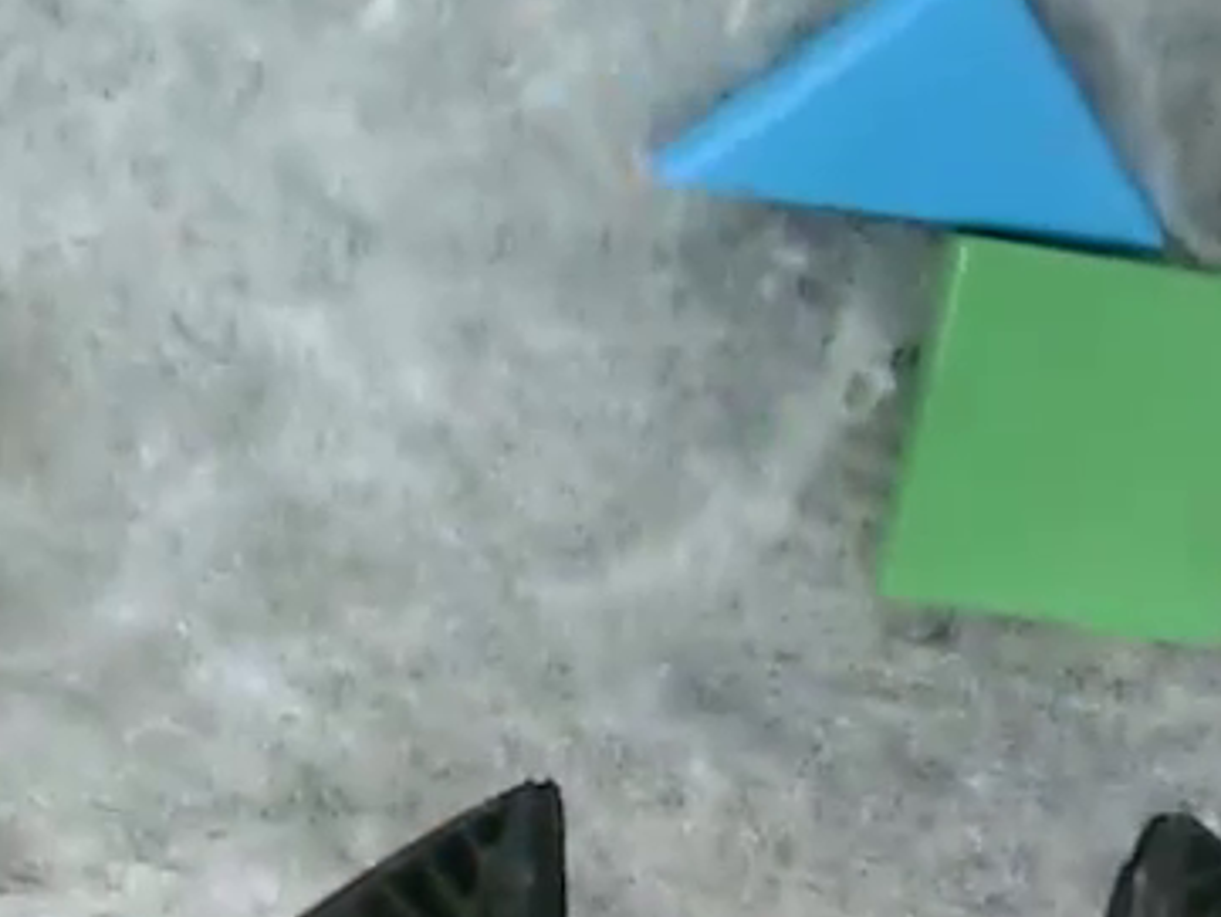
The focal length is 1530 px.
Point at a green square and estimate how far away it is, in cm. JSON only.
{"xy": [1104, 438], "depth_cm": 14.9}
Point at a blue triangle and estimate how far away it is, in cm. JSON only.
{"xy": [935, 106], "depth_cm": 14.0}
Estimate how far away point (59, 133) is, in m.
0.15
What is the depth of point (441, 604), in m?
0.17
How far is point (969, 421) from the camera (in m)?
0.15
